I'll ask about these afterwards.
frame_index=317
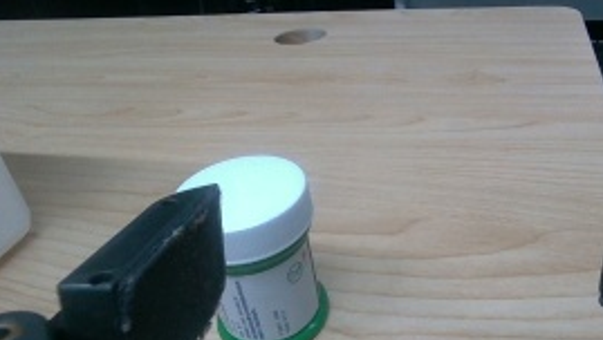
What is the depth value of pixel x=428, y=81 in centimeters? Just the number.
33.7
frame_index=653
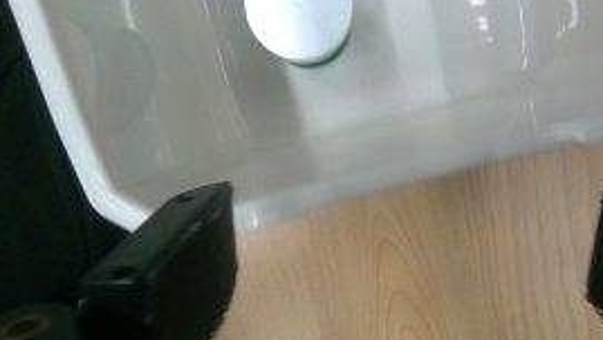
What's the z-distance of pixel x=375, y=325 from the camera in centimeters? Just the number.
26.4
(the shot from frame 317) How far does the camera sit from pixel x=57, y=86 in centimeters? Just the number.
43.6
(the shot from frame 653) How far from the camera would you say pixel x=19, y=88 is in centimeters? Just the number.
29.3
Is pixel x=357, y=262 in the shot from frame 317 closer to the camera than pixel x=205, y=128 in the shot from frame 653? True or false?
true
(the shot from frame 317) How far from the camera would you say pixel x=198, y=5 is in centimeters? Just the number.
216.4
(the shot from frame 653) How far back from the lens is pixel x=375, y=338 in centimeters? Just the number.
26.6
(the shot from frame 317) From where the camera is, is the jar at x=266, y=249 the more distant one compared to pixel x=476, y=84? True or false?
false
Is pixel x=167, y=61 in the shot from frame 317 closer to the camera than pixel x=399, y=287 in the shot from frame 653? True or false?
false
